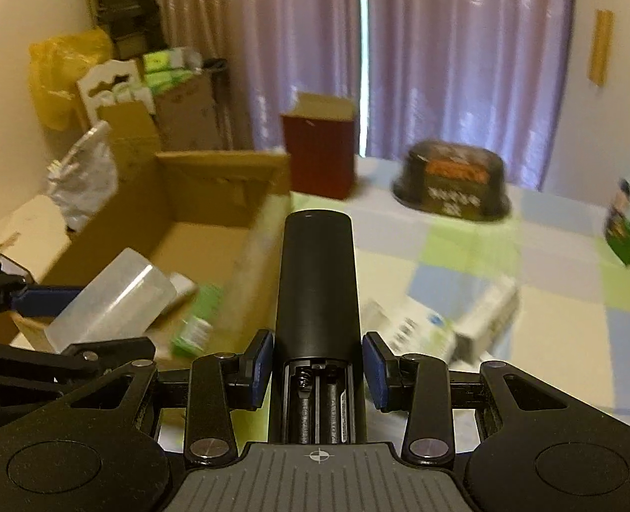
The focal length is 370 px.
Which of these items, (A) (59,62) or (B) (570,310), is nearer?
(B) (570,310)

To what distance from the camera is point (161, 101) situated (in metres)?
1.07

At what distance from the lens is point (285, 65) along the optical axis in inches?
60.05

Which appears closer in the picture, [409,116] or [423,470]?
[423,470]

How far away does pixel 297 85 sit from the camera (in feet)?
5.14

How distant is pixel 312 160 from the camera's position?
0.60 m

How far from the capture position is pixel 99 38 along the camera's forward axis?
1190 millimetres

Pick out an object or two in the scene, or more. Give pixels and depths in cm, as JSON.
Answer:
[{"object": "checked table", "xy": [570, 305], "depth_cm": 42.0}, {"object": "black remote", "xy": [318, 285], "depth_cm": 15.4}]

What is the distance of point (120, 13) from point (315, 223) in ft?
6.27

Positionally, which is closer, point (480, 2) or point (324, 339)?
point (324, 339)

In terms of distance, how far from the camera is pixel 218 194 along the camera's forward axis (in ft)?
1.78

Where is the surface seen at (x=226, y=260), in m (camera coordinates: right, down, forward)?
(-0.126, 0.006, 0.522)

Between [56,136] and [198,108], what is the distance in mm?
727

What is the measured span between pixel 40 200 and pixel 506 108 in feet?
6.54

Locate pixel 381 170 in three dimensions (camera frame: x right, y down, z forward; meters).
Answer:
(0.129, -0.166, 0.709)

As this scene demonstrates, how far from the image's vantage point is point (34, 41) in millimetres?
1027

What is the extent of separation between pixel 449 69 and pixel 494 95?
0.21 metres

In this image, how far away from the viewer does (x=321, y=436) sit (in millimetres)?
114
